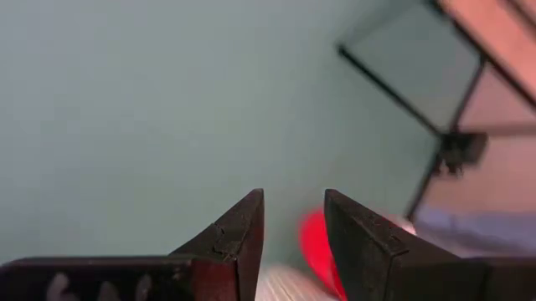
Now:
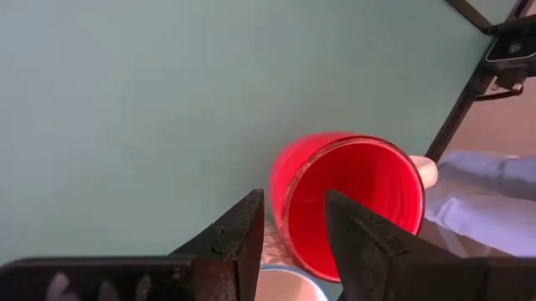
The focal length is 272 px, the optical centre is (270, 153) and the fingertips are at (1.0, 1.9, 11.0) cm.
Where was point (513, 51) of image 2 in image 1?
[454, 146]
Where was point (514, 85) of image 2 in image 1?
[457, 168]
